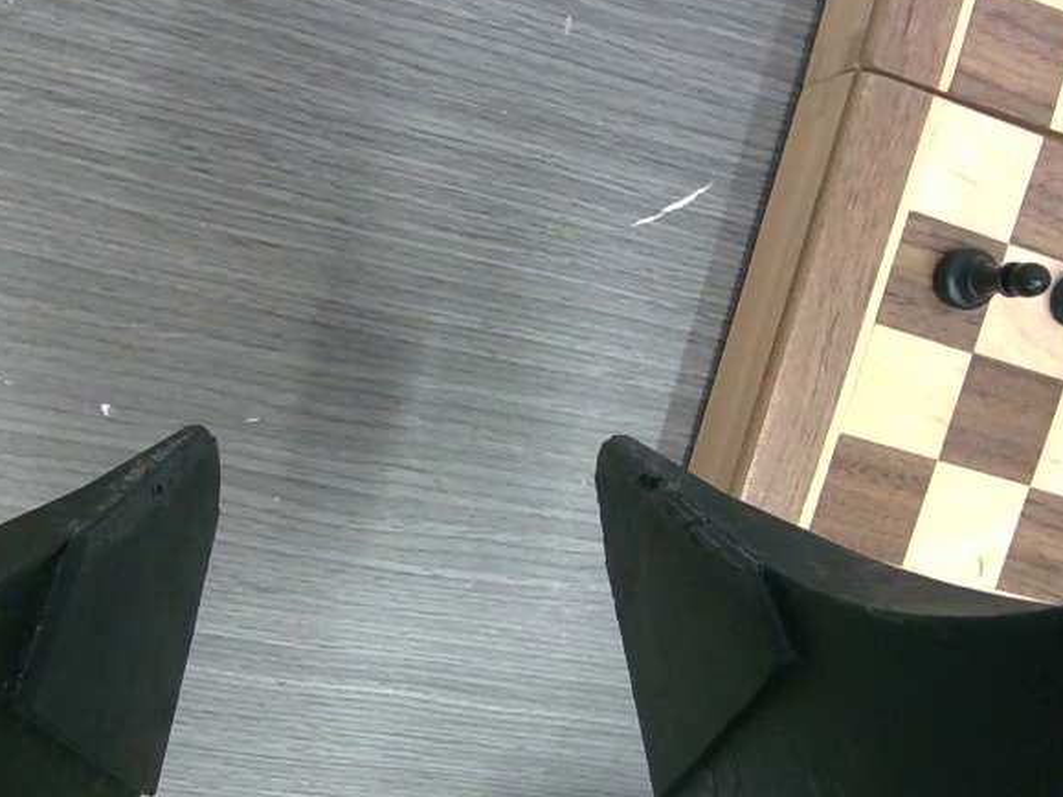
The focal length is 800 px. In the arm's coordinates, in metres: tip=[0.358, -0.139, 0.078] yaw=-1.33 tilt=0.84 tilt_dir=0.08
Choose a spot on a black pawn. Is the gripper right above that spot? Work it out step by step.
Black pawn: at (966, 278)
Spot straight below the gripper: (367, 418)
Error right in the image ≈ 0.146 m
Error up in the image ≈ 0.036 m
Image right, in the arm's axes = (cos(yaw), sin(yaw)) = (cos(-1.33), sin(-1.33)) = (0.238, -0.971)
Image up, in the arm's axes = (-sin(yaw), cos(yaw)) = (0.971, 0.238)
Move = error right × image right + error up × image up = 0.146 × (0.238, -0.971) + 0.036 × (0.971, 0.238) = (0.070, -0.133) m
New position = tip + move = (0.358, -0.139) + (0.070, -0.133) = (0.428, -0.272) m
Distance to move = √(0.070² + (-0.133)²) = 0.150 m
Lined up (within 0.02 m)? 0.150 ≥ 0.02, so no
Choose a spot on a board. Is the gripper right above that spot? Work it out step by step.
Board: at (907, 428)
Spot straight below the gripper: (367, 418)
Error right in the image ≈ 0.138 m
Error up in the image ≈ -0.002 m
Image right, in the arm's axes = (cos(yaw), sin(yaw)) = (cos(-1.33), sin(-1.33)) = (0.238, -0.971)
Image up, in the arm's axes = (-sin(yaw), cos(yaw)) = (0.971, 0.238)
Move = error right × image right + error up × image up = 0.138 × (0.238, -0.971) + (-0.002) × (0.971, 0.238) = (0.031, -0.134) m
New position = tip + move = (0.358, -0.139) + (0.031, -0.134) = (0.389, -0.273) m
Distance to move = √(0.031² + (-0.134)²) = 0.138 m
Lined up (within 0.02 m)? 0.138 ≥ 0.02, so no
